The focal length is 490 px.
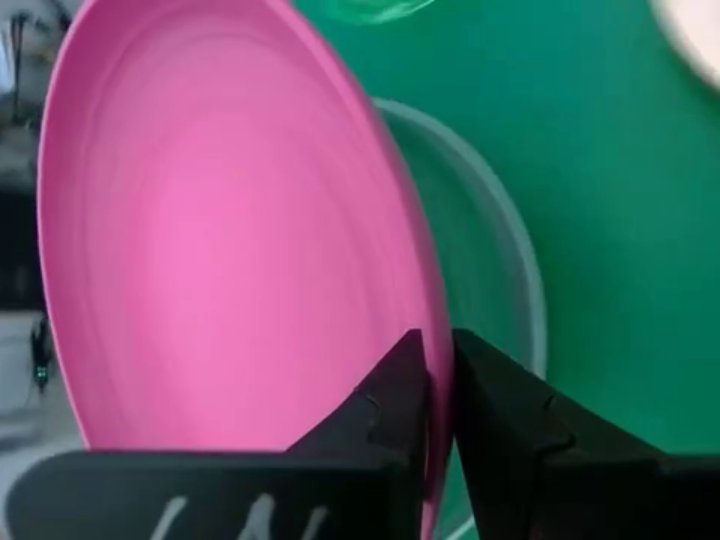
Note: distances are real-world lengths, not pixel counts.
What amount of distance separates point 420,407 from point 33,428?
286.1 centimetres

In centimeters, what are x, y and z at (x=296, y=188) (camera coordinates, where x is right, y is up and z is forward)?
(-1.8, 2.4, 14.2)

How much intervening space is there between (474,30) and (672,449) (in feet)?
0.719

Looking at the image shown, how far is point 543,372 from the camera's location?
213mm

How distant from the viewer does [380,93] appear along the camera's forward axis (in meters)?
0.282

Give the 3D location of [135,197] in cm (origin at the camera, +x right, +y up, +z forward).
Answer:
(-8.1, 2.6, 18.3)

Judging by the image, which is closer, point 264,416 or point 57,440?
point 264,416

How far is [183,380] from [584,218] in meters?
0.179

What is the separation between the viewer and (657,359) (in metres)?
0.193

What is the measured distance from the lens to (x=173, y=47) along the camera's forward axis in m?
0.156

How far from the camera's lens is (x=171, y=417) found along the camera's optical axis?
0.595 feet

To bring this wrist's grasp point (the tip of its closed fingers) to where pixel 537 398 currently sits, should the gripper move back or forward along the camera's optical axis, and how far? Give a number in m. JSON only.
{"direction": "back", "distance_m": 0.038}

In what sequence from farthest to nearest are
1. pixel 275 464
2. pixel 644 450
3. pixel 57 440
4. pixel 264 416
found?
pixel 57 440 > pixel 264 416 > pixel 644 450 > pixel 275 464

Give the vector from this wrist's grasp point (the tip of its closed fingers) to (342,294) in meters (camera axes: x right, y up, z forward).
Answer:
(-0.023, 0.013, 0.030)

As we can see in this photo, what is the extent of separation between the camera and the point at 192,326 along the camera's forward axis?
0.175 meters

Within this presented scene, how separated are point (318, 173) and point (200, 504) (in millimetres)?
108

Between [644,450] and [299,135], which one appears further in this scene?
[299,135]

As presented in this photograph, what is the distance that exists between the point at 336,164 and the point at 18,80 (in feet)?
9.750

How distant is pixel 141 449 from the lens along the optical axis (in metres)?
0.188

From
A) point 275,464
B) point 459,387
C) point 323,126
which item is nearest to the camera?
point 275,464

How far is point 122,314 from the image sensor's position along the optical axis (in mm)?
194

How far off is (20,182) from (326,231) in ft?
7.709

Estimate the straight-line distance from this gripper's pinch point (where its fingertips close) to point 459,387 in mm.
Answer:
20

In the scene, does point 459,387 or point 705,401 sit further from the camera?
point 705,401

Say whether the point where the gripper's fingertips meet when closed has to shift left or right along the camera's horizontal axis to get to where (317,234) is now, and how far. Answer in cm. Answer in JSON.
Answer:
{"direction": "left", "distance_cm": 3.0}

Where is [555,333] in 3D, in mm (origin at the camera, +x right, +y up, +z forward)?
(90, -29, 216)

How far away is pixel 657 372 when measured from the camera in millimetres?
193
